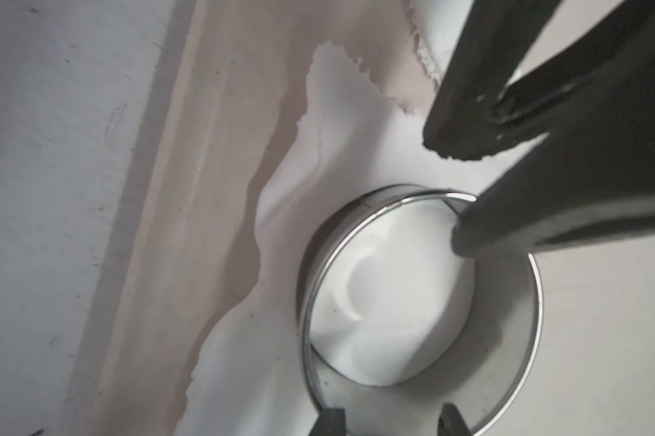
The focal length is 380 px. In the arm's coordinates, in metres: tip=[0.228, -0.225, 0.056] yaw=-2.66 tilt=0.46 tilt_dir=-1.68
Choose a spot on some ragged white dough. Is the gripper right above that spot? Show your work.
Ragged white dough: at (259, 363)
Spot straight below the gripper: (323, 335)
Gap right in the picture ≈ -0.021 m
Gap up in the picture ≈ -0.008 m
Picture right, in the arm's axes = (cos(yaw), sin(yaw)) = (cos(-2.66), sin(-2.66)) = (-0.886, -0.463)
Picture up, in the arm's axes = (-sin(yaw), cos(yaw)) = (0.463, -0.886)
Move = gap right × picture right + gap up × picture up = -0.021 × (-0.886, -0.463) + (-0.008) × (0.463, -0.886) = (0.015, 0.017) m
New position = tip + move = (0.228, -0.225) + (0.015, 0.017) = (0.243, -0.208) m
Length of the move = √(0.015² + 0.017²) = 0.023 m
Lined up (within 0.02 m)? 0.023 ≥ 0.02, so no
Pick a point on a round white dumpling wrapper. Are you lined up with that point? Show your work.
Round white dumpling wrapper: at (388, 304)
Spot straight below the gripper: (323, 335)
Gap right in the picture ≈ 0.022 m
Gap up in the picture ≈ 0.008 m
Picture right, in the arm's axes = (cos(yaw), sin(yaw)) = (cos(-2.66), sin(-2.66)) = (-0.886, -0.463)
Picture up, in the arm's axes = (-sin(yaw), cos(yaw)) = (0.463, -0.886)
Move = gap right × picture right + gap up × picture up = 0.022 × (-0.886, -0.463) + 0.008 × (0.463, -0.886) = (-0.016, -0.017) m
New position = tip + move = (0.228, -0.225) + (-0.016, -0.017) = (0.212, -0.242) m
Length of the move = √((-0.016)² + (-0.017)²) = 0.023 m
Lined up (within 0.02 m)? 0.023 ≥ 0.02, so no
